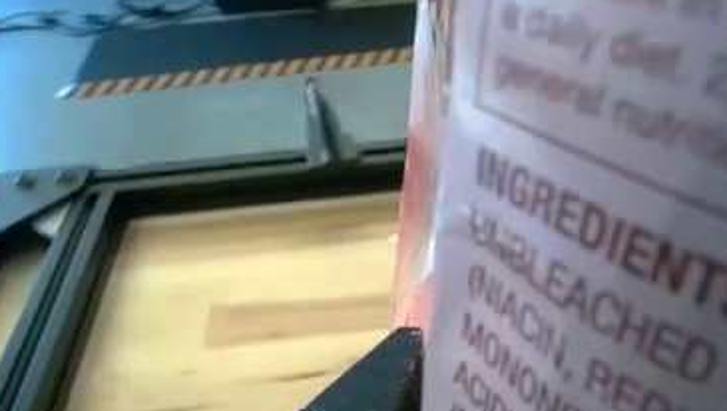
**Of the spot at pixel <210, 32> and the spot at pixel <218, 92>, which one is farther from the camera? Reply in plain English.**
For the spot at pixel <218, 92> versus the spot at pixel <210, 32>, the deeper object is the spot at pixel <210, 32>.

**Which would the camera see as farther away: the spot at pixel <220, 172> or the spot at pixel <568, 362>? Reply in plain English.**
Of the spot at pixel <220, 172> and the spot at pixel <568, 362>, the one sitting further away is the spot at pixel <220, 172>.

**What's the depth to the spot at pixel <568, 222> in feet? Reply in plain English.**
In camera coordinates, the spot at pixel <568, 222> has a depth of 0.2 ft.

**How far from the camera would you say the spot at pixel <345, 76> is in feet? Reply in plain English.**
The spot at pixel <345, 76> sits 7.9 ft from the camera.

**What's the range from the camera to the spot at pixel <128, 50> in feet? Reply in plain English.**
Measured from the camera, the spot at pixel <128, 50> is 9.0 ft away.

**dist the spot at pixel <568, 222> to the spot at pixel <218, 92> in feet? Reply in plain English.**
The distance of the spot at pixel <568, 222> from the spot at pixel <218, 92> is about 8.0 ft.

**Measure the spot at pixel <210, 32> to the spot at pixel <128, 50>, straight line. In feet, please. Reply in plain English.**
The actual distance between the spot at pixel <210, 32> and the spot at pixel <128, 50> is close to 1.0 ft.

